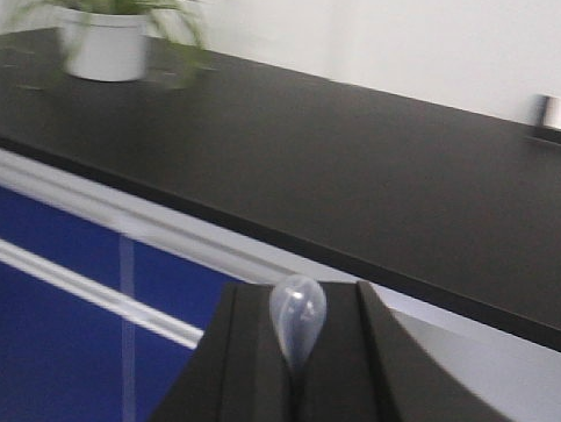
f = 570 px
[INFO] direct distance the spot at 393,40–the spot at 113,228 (m): 0.756
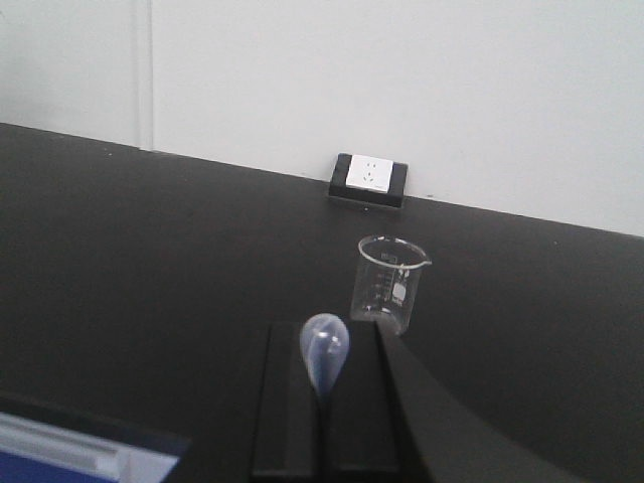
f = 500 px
[INFO] direct distance the spot at 10,250–the spot at 570,289 (m): 0.757
